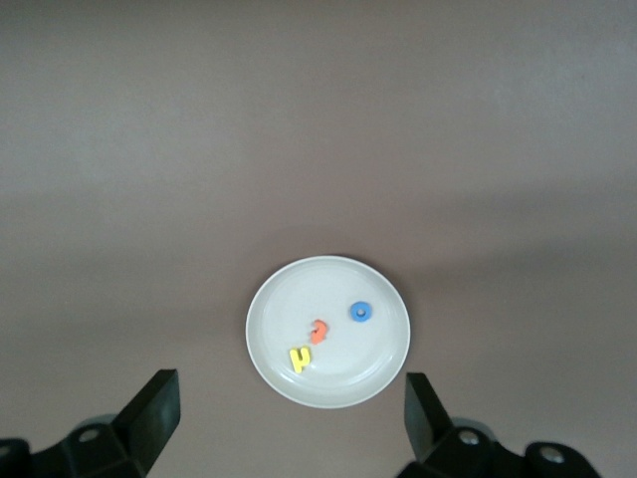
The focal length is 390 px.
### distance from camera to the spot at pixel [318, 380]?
approximately 49.5 cm

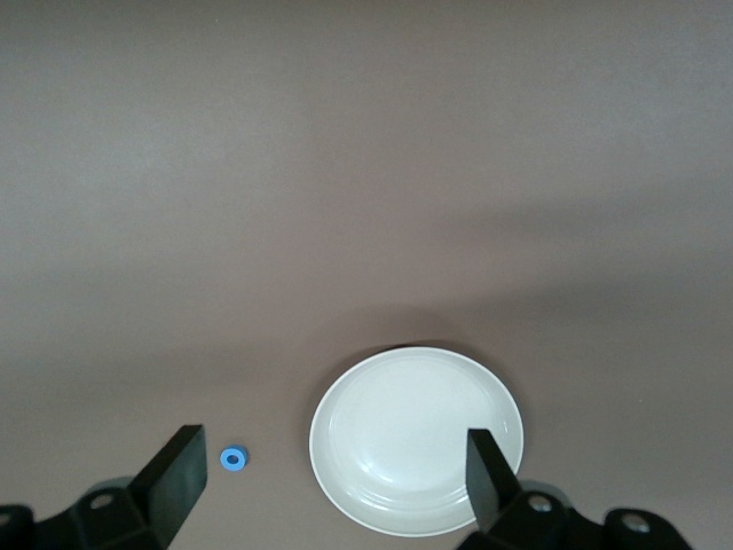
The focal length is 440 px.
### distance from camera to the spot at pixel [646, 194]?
approximately 37.8 cm

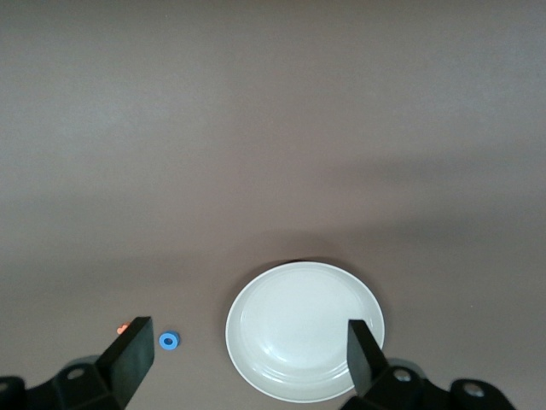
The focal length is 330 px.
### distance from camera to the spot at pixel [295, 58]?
approximately 36.4 cm

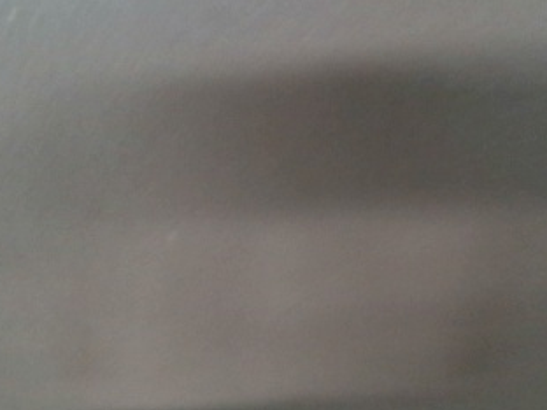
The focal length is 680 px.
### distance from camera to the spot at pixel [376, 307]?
approximately 15.1 cm

